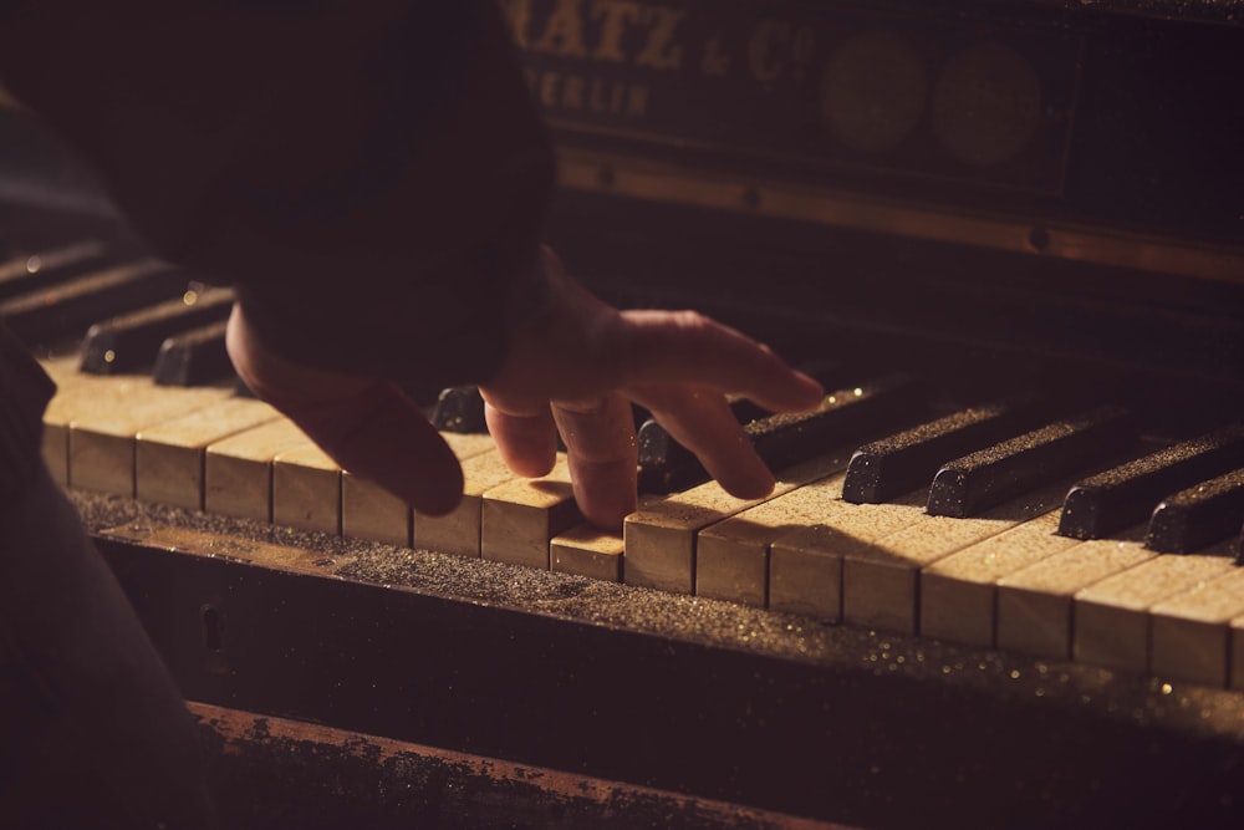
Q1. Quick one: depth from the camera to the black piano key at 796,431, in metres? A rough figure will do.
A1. About 0.85 metres

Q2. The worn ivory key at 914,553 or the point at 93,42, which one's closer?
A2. The point at 93,42

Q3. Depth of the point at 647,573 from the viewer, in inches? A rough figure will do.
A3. About 31 inches

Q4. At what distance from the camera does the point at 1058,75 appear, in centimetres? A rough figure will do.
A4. About 85 centimetres

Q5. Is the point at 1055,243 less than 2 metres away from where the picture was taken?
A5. Yes

